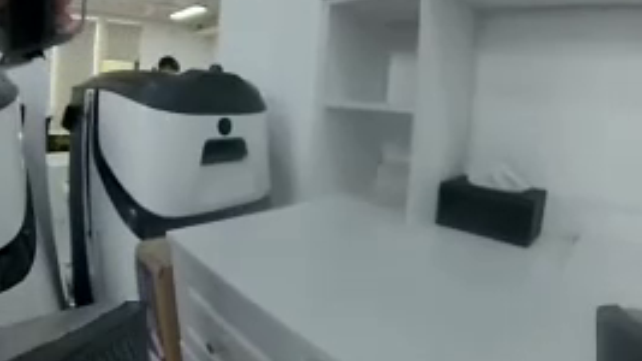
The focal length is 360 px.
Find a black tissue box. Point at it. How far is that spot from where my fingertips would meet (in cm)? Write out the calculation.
Where the fingertips would meet: pixel (351, 301), depth ≈ 10.7 cm
Black tissue box: pixel (491, 210), depth ≈ 69.7 cm
Ahead = object depth − fingertip depth = 69.7 − 10.7 = 59.0 cm
Right of the fingertips ≈ 24.1 cm
Down from the fingertips ≈ 10.7 cm
Distance = √(ahead² + right² + down²) = √(59.0² + 24.1² + 10.7²) = 64.6 cm
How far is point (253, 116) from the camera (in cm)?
113.6
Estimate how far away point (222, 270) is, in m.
0.50
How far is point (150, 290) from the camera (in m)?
0.65
